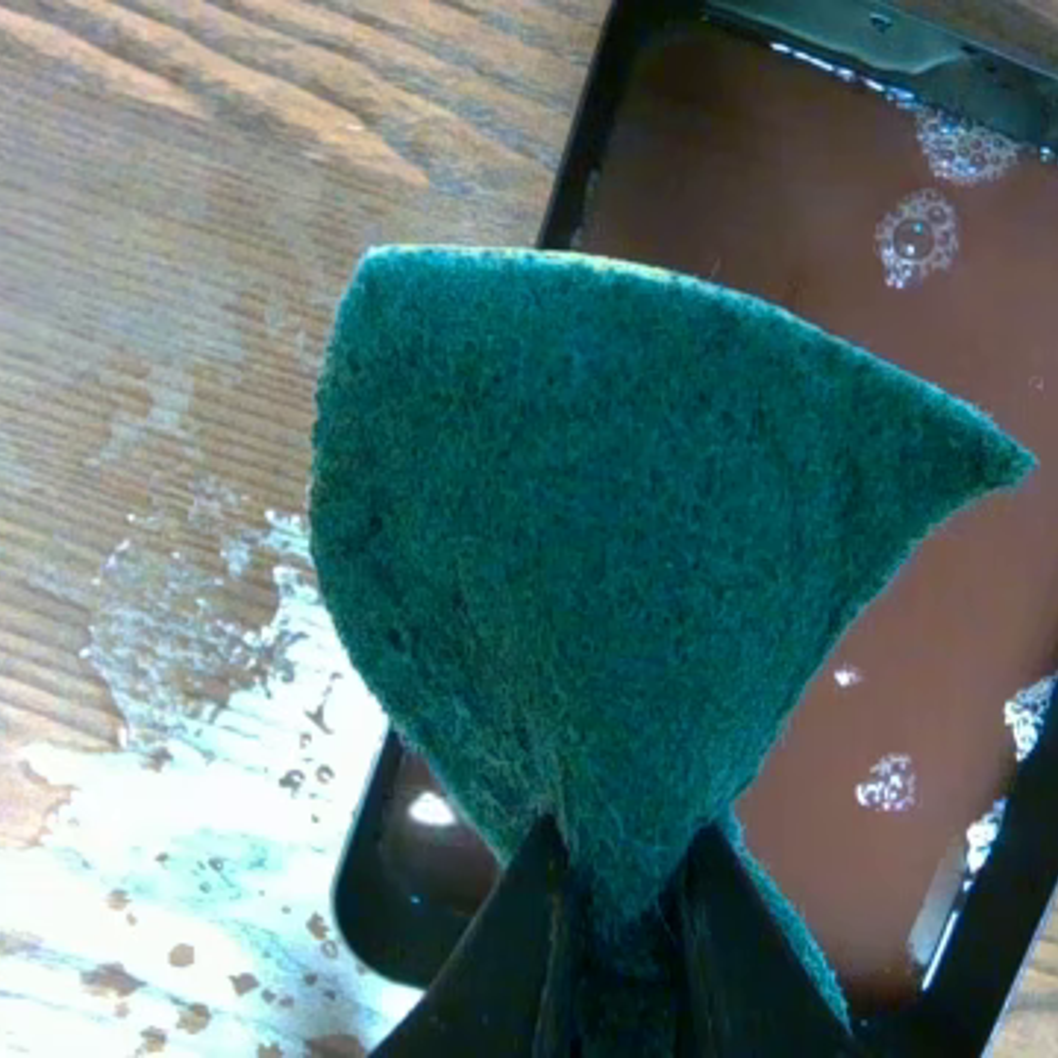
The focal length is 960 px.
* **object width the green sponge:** 5.8 cm
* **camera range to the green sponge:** 8.7 cm
